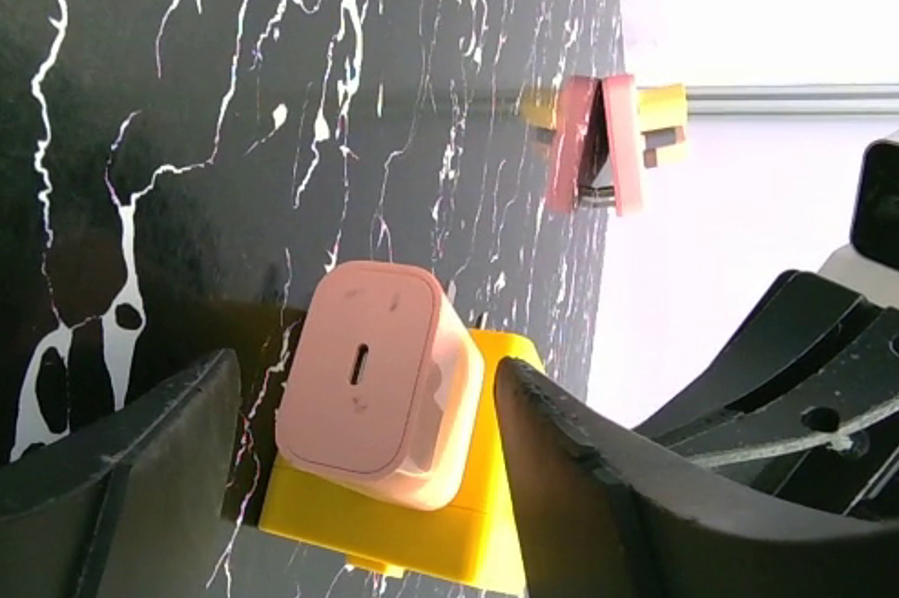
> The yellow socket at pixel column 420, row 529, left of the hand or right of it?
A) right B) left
A
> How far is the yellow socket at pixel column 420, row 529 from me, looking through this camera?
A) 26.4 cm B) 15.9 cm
B
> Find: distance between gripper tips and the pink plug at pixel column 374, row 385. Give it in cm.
1.8 cm
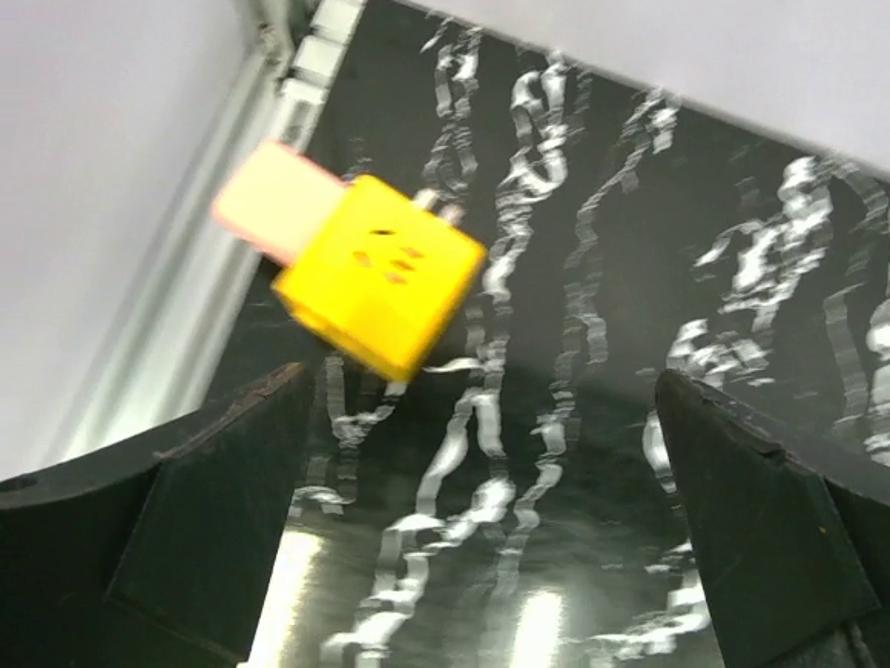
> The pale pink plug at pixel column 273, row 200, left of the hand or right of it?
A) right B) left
B
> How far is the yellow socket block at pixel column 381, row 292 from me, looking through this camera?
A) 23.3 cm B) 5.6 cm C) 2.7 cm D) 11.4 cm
A
